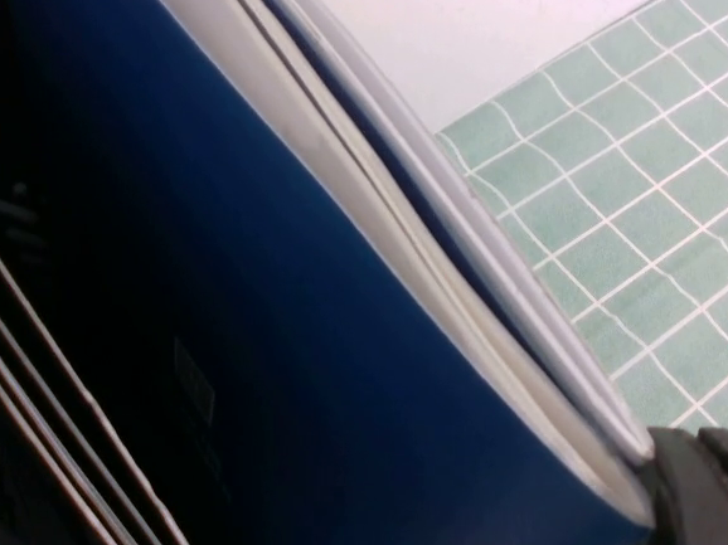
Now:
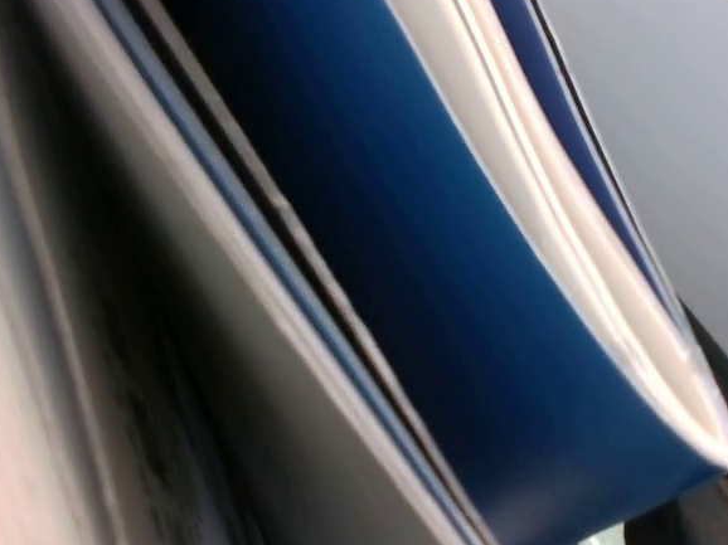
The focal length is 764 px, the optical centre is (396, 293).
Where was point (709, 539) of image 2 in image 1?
on the gripper
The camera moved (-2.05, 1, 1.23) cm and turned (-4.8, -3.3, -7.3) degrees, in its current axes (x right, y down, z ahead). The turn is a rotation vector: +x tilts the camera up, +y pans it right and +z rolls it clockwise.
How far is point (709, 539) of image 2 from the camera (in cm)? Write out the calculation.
Same point in image 1: it moves with the camera, so can't triangulate
Depth by eye ≈ 8.4 cm
